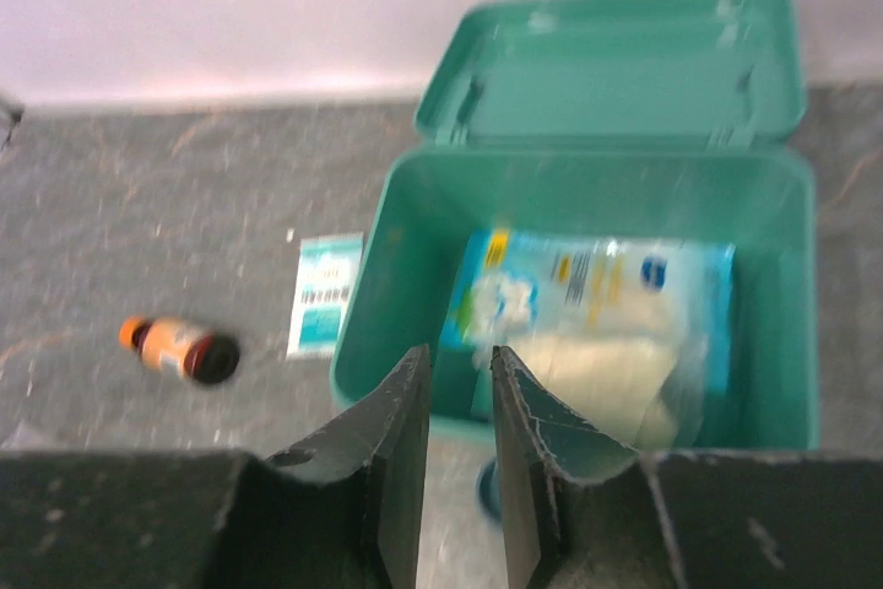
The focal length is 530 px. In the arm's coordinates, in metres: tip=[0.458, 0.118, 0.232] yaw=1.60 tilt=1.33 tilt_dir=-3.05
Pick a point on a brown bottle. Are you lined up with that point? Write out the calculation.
Brown bottle: pixel (177, 346)
Spot straight below the gripper: (552, 461)
Error right in the picture: about -0.276 m
Error up in the picture: about 0.089 m
Picture right, in the arm's axes = (cos(yaw), sin(yaw)) = (cos(1.60), sin(1.60)) = (-0.029, 1.000)
Picture up, in the arm's axes = (-sin(yaw), cos(yaw)) = (-1.000, -0.029)
Move = error right * picture right + error up * picture up = -0.276 * (-0.029, 1.000) + 0.089 * (-1.000, -0.029) = (-0.081, -0.279) m
Goal = tip + move = (0.458, 0.118) + (-0.081, -0.279) = (0.377, -0.161) m
Distance to move = sqrt((-0.081)^2 + (-0.279)^2) = 0.291 m
Lined up (within 0.02 m)? 0.291 >= 0.02, so no
